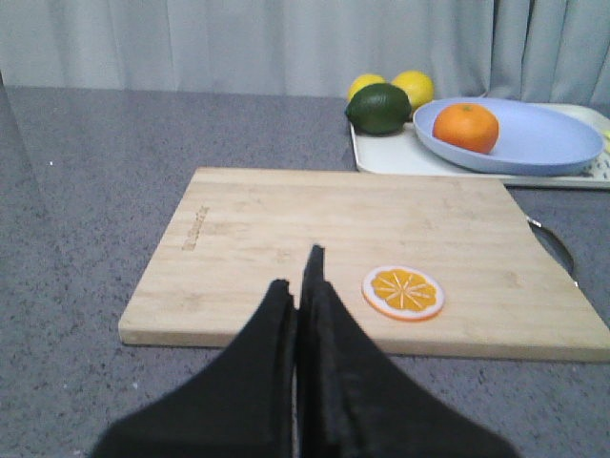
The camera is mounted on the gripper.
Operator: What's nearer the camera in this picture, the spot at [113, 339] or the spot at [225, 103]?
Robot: the spot at [113, 339]
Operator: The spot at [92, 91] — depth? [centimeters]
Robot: 80.1cm
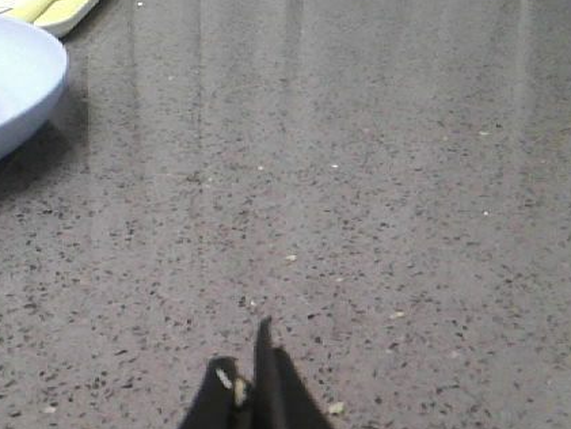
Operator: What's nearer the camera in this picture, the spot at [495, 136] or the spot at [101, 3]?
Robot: the spot at [495, 136]
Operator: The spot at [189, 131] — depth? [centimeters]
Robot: 33.4cm
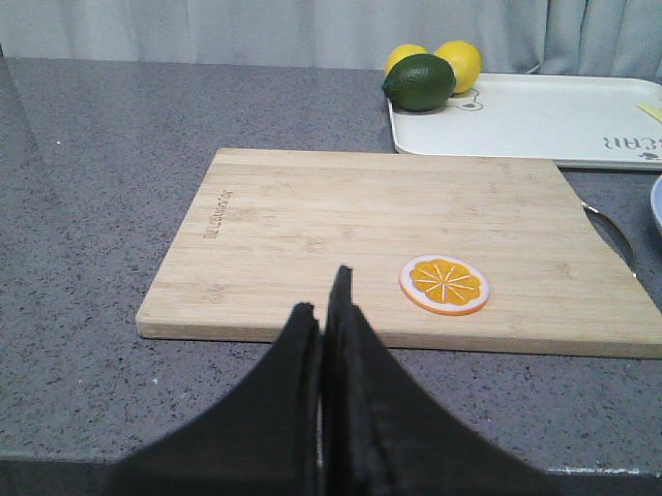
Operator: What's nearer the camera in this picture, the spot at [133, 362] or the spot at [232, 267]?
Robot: the spot at [133, 362]
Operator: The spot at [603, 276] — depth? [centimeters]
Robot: 35.5cm
